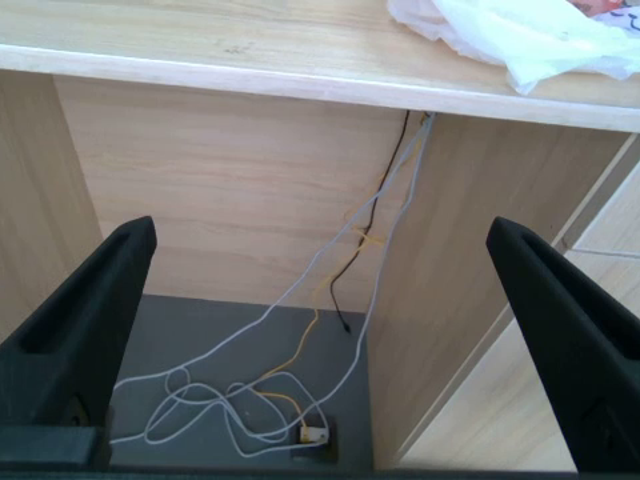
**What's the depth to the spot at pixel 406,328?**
94.8 centimetres

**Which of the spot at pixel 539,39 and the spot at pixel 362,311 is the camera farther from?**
the spot at pixel 362,311

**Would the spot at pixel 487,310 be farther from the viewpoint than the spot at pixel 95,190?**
no

